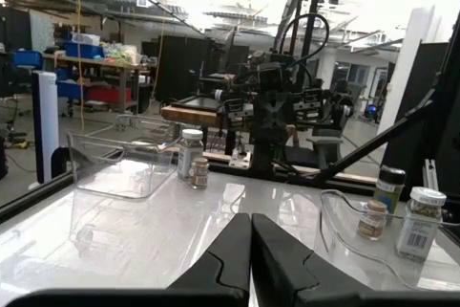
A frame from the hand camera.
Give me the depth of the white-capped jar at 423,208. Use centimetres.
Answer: 46.1 centimetres
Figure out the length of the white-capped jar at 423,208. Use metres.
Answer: 0.111 metres
